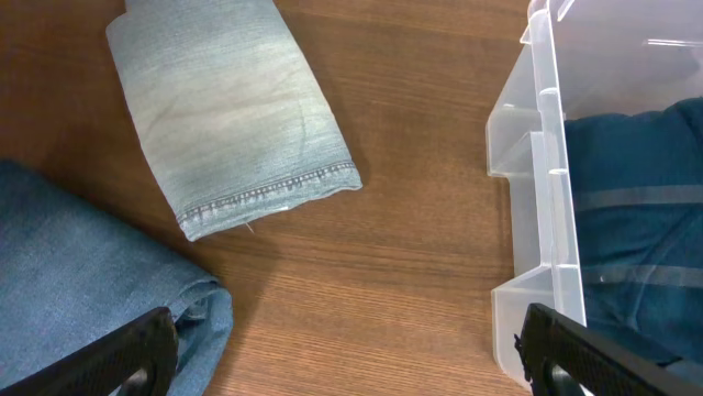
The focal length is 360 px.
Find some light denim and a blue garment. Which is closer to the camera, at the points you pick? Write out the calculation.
Light denim: pixel (247, 155), depth ≈ 29.3 cm
Blue garment: pixel (89, 274), depth ≈ 24.7 cm
Comparison: 24.7 < 29.3
Closer: blue garment
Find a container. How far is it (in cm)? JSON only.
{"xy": [611, 56], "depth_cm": 27.8}
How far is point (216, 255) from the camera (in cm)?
30.9
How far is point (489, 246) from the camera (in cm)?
31.2
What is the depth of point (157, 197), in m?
0.326
